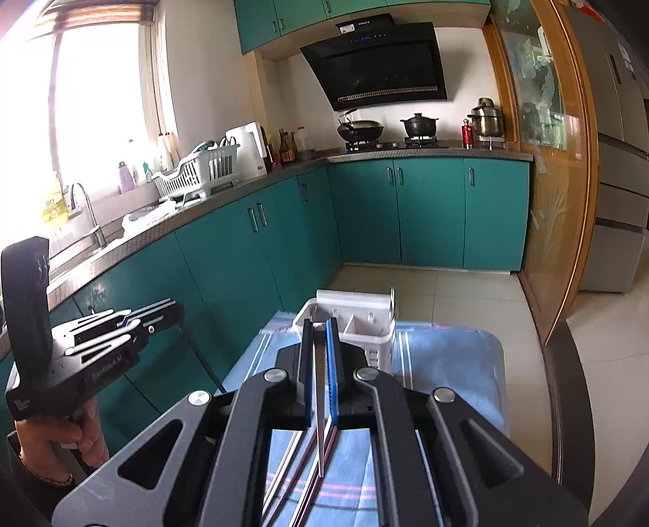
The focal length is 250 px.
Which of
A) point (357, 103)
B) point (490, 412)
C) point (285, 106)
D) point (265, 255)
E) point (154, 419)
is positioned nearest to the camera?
point (490, 412)

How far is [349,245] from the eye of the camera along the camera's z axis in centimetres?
170.3

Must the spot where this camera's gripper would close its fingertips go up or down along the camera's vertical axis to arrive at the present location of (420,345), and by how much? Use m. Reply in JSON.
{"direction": "down", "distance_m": 0.125}

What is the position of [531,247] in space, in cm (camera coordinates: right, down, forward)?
(123.0, -9.0, 107.7)

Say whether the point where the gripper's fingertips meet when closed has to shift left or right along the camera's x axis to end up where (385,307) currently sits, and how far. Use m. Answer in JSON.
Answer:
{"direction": "right", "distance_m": 0.094}

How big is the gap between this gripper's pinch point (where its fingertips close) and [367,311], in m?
0.256

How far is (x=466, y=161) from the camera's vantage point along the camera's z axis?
1.118m

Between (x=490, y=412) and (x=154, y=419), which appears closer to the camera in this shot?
(x=490, y=412)

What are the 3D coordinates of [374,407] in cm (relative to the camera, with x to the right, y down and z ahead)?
(1.5, 4.0, 6.1)

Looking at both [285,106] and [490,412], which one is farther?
[285,106]

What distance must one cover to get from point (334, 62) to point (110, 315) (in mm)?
1839

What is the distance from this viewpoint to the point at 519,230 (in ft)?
3.726

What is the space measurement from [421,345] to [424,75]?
1.701 meters

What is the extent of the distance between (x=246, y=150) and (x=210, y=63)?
920mm

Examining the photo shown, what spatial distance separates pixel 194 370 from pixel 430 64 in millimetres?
2053

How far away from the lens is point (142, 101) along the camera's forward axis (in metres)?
0.885

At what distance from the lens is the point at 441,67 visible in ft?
3.648

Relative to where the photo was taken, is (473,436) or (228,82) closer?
(473,436)

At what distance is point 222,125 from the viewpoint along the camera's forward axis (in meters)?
1.345

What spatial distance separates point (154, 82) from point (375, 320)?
1627 millimetres

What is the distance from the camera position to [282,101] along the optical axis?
1777 mm

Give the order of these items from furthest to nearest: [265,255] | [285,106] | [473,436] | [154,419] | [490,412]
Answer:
[285,106] > [265,255] > [154,419] > [490,412] > [473,436]

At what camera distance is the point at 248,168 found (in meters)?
1.034

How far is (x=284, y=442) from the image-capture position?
0.324 meters

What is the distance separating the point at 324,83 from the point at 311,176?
851 millimetres

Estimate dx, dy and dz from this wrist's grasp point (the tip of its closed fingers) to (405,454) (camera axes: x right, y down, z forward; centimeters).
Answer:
(1.7, 0.5, -8.9)

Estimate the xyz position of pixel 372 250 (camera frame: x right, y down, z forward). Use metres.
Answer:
(0.347, -0.084, 1.652)
